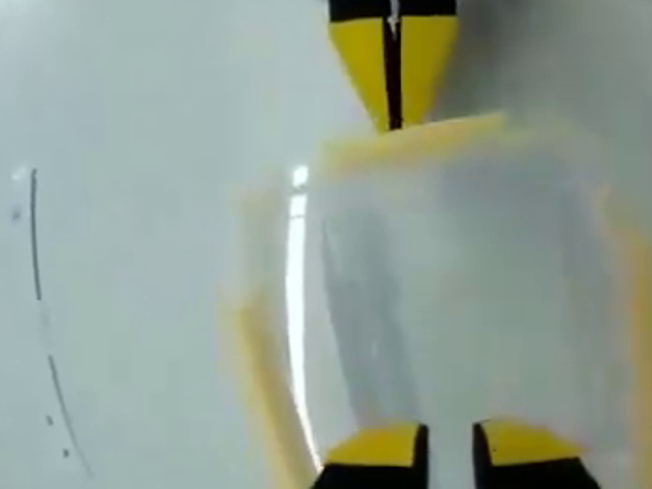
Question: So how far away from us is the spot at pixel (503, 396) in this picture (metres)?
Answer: 0.179 m

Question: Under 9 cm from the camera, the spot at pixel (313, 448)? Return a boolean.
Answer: false

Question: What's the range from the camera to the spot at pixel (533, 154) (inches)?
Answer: 7.0 in

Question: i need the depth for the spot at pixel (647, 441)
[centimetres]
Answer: 15.1 cm

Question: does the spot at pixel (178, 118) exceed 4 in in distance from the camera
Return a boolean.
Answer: true

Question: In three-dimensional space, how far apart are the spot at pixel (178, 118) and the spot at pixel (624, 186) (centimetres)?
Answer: 27.3 cm

